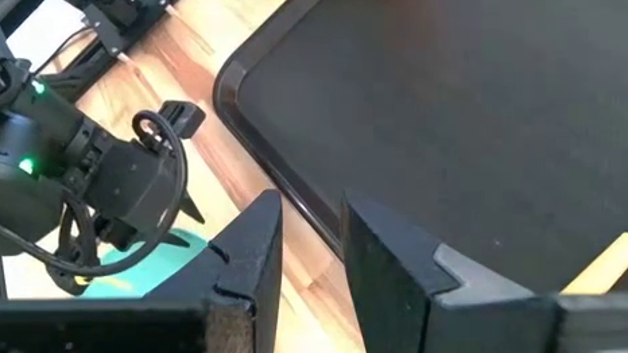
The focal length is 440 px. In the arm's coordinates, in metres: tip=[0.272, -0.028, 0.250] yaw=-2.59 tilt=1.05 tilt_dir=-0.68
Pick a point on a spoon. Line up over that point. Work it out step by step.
Spoon: pixel (599, 276)
Where the gripper would land: (480, 347)
Error right in the image ≈ 0.082 m
Error up in the image ≈ 0.035 m
Image right, in the arm's axes = (cos(yaw), sin(yaw)) = (cos(-2.59), sin(-2.59)) = (-0.852, -0.524)
Image up, in the arm's axes = (-sin(yaw), cos(yaw)) = (0.524, -0.852)
Move = error right · image right + error up · image up = 0.082 · (-0.852, -0.524) + 0.035 · (0.524, -0.852) = (-0.052, -0.073) m
Target = tip + move = (0.272, -0.028) + (-0.052, -0.073) = (0.220, -0.101) m
Length of the move = √((-0.052)² + (-0.073)²) = 0.090 m
Lined up already (within 0.02 m)? 0.090 ≥ 0.02, so no
